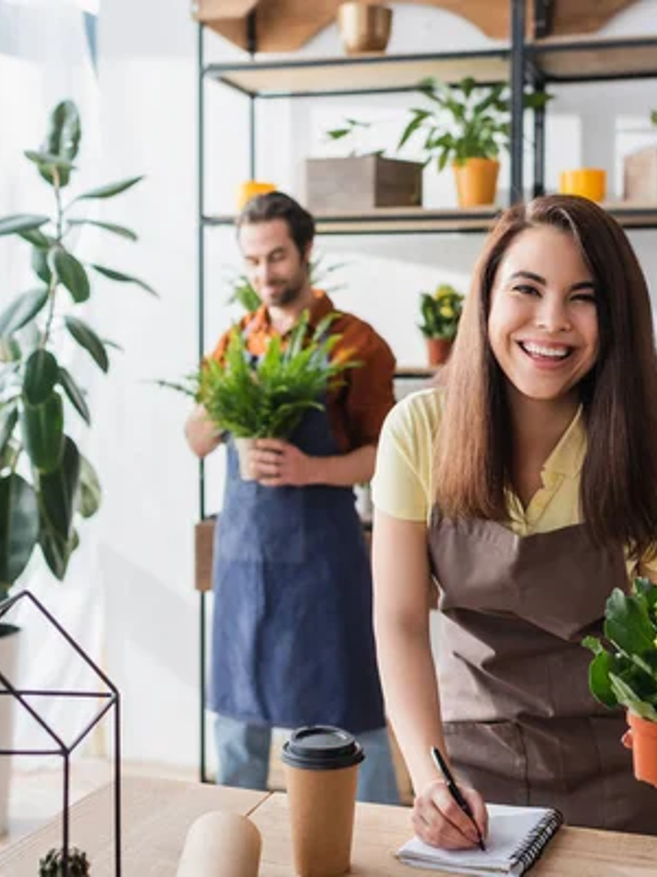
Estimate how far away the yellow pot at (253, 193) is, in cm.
343.0
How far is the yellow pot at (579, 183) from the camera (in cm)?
329.9
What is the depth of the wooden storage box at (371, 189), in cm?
344.5
